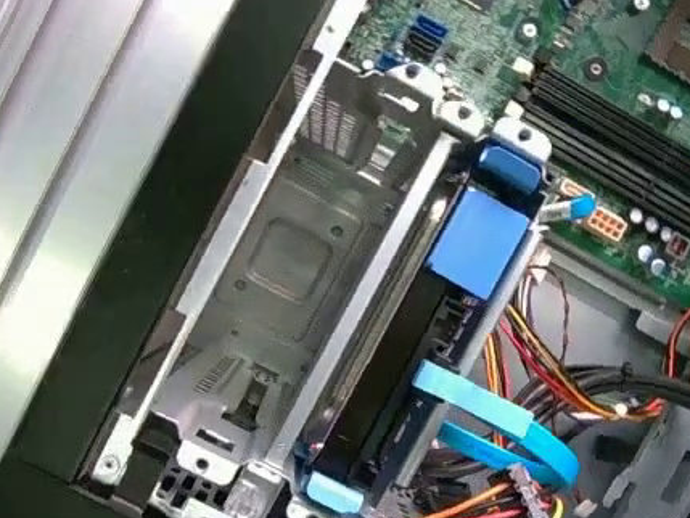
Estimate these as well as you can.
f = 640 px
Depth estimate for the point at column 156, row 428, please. About 17.1 cm from the camera.
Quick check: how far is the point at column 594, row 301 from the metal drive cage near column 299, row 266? It comes to 16.1 cm.
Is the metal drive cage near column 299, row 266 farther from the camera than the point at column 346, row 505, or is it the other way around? Probably the metal drive cage near column 299, row 266.
